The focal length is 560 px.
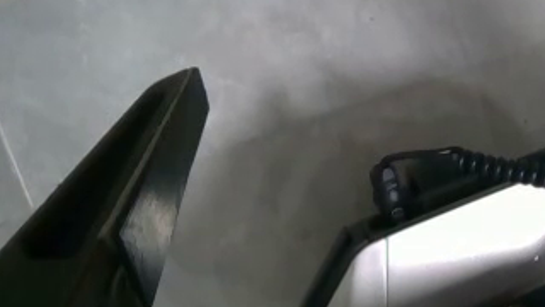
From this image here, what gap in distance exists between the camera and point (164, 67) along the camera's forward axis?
684mm

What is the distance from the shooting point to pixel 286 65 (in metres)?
0.685

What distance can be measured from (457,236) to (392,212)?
5.9cm

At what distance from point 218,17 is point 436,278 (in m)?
0.397

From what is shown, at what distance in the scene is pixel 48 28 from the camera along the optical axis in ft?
2.226

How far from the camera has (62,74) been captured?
0.686m

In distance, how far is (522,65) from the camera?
68.1 cm

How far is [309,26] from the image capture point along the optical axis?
2.228 feet

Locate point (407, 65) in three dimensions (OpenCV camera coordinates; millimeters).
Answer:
(172, -111, 684)

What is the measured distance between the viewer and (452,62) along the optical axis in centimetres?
68.2

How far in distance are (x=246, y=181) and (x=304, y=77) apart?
0.146 meters

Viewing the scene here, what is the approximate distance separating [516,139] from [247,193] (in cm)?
35.5

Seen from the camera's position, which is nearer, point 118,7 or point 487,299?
point 487,299

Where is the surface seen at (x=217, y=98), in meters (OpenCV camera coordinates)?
(-0.063, -0.067, 0.689)

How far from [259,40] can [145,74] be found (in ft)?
0.455

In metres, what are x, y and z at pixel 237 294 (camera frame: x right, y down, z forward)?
(-0.039, 0.173, 0.723)

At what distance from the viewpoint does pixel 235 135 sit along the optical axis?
2.283ft

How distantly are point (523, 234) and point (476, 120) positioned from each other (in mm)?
263

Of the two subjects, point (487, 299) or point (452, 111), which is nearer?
point (487, 299)

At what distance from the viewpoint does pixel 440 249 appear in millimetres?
461

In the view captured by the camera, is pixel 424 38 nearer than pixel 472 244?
No
